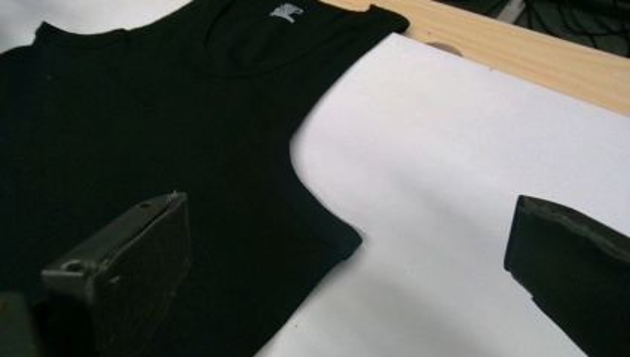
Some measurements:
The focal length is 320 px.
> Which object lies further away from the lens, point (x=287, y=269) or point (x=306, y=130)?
Point (x=306, y=130)
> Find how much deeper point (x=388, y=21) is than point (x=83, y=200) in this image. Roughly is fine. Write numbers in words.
Eight centimetres
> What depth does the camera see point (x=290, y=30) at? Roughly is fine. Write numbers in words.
Thirty-one centimetres
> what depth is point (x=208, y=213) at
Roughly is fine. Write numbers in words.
Twenty-one centimetres
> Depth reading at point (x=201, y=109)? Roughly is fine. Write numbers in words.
Twenty-six centimetres
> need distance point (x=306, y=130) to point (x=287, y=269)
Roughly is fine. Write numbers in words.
Eleven centimetres
